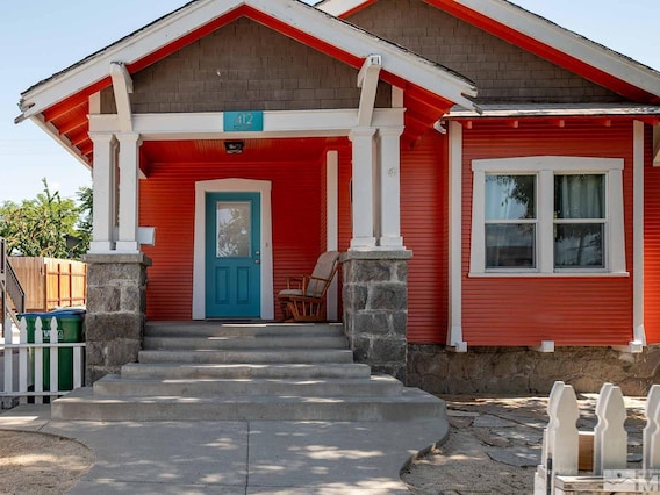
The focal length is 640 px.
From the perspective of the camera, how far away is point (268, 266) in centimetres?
966

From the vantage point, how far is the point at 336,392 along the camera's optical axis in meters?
6.19

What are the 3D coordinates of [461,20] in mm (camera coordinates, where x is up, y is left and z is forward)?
(3106, -1802, 8774)

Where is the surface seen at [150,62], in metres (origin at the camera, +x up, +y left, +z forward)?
(2.01, 1.94, 6.91)

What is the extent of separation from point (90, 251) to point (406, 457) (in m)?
4.02

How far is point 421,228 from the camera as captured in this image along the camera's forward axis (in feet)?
27.8

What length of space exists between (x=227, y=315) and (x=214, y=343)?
2.53m

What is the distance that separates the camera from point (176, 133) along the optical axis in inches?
274

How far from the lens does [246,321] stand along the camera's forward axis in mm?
9009

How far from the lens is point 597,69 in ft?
27.5

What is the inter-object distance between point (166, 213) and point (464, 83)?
16.8ft

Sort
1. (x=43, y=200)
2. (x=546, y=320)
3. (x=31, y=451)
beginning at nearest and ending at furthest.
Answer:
(x=31, y=451), (x=546, y=320), (x=43, y=200)

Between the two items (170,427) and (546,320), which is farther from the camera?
(546,320)

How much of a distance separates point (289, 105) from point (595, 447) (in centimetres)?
539

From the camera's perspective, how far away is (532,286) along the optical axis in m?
8.20

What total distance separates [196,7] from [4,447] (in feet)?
14.9

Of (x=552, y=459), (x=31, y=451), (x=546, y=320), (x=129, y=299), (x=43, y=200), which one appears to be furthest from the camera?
(x=43, y=200)

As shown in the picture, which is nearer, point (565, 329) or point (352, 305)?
point (352, 305)

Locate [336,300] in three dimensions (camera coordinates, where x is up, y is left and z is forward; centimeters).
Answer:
(-72, -9, 874)

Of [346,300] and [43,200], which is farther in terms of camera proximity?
[43,200]

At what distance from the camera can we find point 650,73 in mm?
8170

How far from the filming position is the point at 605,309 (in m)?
8.16

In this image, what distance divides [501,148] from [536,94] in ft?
3.46
